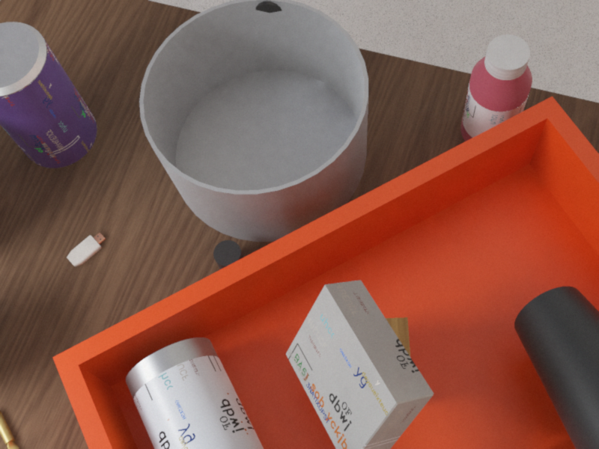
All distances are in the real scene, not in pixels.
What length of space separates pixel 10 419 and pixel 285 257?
0.25 meters

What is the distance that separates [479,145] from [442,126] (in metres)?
0.10

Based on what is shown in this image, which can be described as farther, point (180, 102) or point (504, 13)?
point (504, 13)

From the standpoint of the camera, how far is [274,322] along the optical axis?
595mm

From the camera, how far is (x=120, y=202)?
65.1 cm

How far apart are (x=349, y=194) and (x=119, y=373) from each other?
22.4cm

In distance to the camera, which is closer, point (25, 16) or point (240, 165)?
point (240, 165)

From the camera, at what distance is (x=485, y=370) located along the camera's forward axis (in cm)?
56.6

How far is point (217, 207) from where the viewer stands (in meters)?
0.57

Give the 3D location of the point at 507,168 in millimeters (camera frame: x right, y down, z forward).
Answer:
(164, -44, 611)

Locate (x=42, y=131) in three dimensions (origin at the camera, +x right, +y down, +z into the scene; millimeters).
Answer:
(-203, -73, 611)

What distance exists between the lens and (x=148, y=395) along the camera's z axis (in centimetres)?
52.0

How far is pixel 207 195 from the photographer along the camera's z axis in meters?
0.56

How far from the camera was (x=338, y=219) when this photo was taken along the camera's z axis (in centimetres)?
54.5

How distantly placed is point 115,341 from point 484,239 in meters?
0.29

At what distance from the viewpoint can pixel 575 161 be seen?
555 millimetres

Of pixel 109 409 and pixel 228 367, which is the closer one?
pixel 109 409
